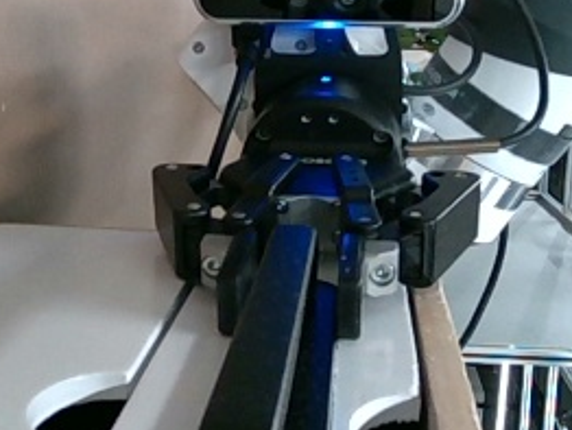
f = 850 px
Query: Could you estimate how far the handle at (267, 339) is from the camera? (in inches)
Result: 7.0 inches
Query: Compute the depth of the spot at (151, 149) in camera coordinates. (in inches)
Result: 28.7 inches
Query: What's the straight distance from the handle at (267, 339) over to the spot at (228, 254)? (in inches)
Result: 4.0 inches
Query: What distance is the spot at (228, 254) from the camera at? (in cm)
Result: 27.7 centimetres
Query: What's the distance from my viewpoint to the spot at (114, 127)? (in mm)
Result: 608 millimetres
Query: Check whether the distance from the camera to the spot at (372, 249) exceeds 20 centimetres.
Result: yes
